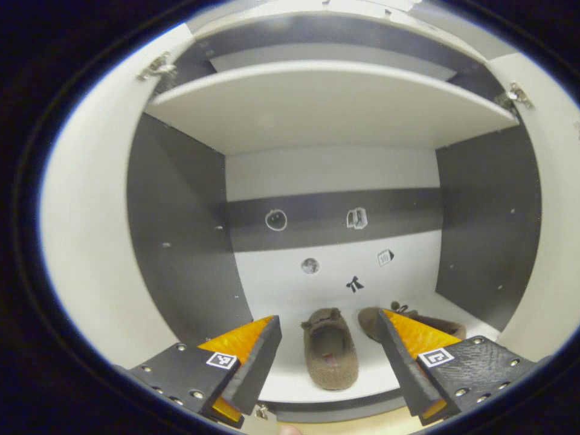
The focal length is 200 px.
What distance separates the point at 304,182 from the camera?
0.36m

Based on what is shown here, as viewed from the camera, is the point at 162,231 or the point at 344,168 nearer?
the point at 162,231

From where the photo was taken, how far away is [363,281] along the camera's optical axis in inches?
14.81

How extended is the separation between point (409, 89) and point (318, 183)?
9.80 inches

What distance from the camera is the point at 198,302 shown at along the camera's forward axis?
0.22m

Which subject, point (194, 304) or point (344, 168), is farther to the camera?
point (344, 168)

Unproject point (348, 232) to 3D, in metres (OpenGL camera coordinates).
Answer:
(0.114, -0.033, -0.365)

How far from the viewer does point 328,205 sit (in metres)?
0.36

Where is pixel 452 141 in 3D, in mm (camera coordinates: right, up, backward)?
(334, 191, -270)

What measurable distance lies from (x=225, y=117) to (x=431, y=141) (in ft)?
1.27

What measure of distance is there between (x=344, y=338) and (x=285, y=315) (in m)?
0.18

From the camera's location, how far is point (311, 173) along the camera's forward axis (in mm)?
357

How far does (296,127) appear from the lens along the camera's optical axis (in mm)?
268

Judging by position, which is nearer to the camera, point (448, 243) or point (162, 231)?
point (162, 231)

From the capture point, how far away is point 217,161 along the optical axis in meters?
0.33

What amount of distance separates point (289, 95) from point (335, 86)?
5.3 cm

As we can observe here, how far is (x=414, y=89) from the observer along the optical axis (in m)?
0.14

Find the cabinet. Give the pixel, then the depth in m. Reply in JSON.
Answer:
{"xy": [177, 236], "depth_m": 0.204}
